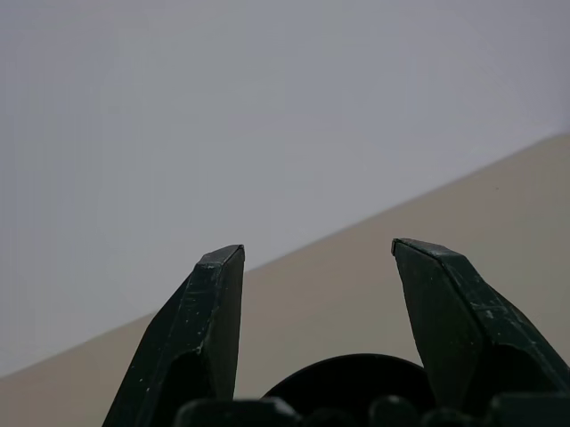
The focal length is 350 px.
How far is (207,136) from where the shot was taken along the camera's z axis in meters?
0.449

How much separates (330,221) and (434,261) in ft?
1.511

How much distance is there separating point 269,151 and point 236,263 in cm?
40.4

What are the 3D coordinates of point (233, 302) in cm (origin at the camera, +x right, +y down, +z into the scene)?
(-1.2, 2.0, 8.0)

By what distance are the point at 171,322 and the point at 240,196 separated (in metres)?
0.421

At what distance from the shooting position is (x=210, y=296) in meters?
0.068

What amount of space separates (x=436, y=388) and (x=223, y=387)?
47mm

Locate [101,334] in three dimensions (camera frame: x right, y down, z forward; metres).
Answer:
(-0.254, 0.167, 0.484)

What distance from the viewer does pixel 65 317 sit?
45.2 centimetres

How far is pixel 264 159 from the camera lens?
1.575 feet

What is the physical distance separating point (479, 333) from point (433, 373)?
0.077ft

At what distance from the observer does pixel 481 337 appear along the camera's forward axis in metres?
0.062

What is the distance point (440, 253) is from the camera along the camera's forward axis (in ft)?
0.260

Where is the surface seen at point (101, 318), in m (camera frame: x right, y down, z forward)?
(-0.245, 0.140, 0.468)

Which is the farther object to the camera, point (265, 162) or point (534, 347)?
point (265, 162)

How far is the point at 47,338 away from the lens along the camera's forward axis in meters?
0.454

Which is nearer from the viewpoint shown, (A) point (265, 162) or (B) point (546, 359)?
(B) point (546, 359)

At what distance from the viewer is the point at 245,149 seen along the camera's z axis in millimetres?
468

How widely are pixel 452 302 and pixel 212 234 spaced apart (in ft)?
1.419

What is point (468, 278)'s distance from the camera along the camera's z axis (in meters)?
0.071

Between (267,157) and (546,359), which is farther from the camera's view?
(267,157)
